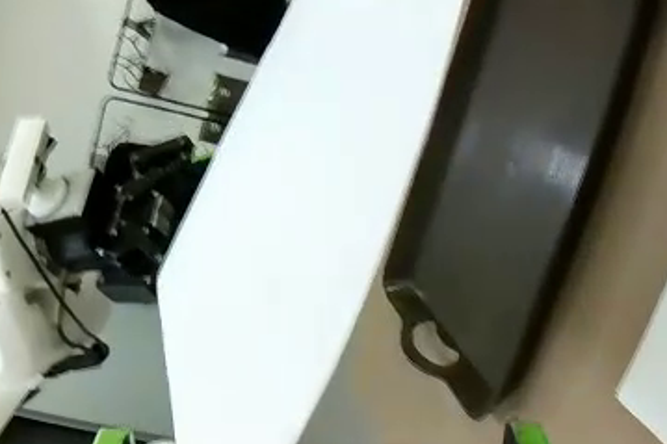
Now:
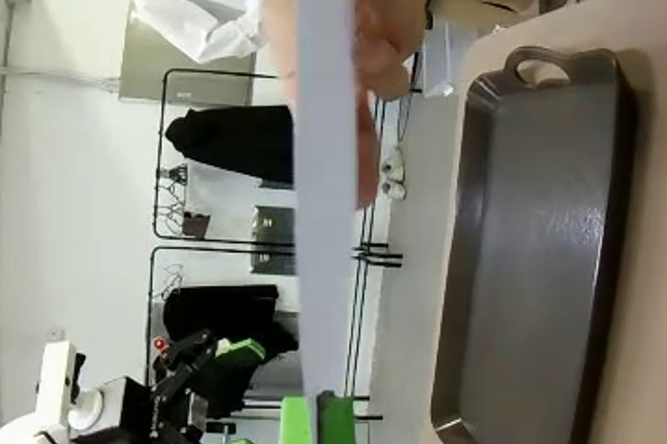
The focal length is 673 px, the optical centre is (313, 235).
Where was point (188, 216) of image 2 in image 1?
[147, 72]
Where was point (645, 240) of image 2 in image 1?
[646, 123]
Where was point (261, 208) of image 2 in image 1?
[220, 77]
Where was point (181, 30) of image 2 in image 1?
out of view
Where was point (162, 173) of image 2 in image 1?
[129, 24]
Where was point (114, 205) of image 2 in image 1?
[75, 48]
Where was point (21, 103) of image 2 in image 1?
out of view
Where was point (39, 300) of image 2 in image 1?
out of view
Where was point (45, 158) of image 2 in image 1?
out of view
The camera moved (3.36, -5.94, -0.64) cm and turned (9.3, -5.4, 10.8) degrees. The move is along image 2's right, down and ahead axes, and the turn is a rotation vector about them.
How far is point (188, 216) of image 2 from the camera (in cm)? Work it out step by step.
Match in image 1: (147, 72)
Lens distortion: too large to triangulate
Depth ≈ 412.7 cm
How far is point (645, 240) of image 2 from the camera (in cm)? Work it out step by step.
Match in image 1: (646, 123)
Lens distortion: too large to triangulate
Depth ≈ 41.9 cm
